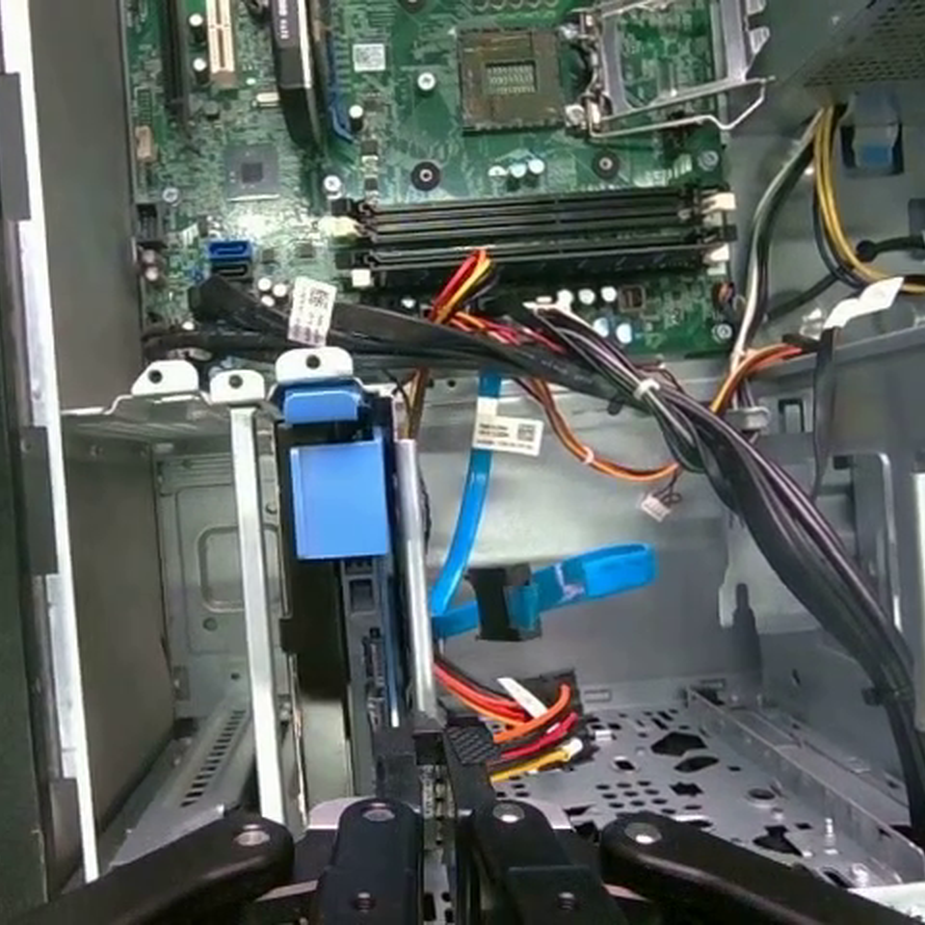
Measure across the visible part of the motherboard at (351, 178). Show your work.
True size ≈ 24.2 cm
Edges: (135, 178), (723, 178)
Apparent size = 723 − 135 = 588 px
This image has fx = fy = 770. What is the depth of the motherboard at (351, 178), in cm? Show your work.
Distance from the camera = focal length × true size / apparent size = 770 × 24.2 / 588 = 31.7 cm
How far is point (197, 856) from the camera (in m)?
0.100
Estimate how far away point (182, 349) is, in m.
0.271
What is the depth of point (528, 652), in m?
0.333
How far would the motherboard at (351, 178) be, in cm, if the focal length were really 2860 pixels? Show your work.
Distance from the camera = focal length × true size / apparent size = 2860 × 24.2 / 588 = 117.7 cm
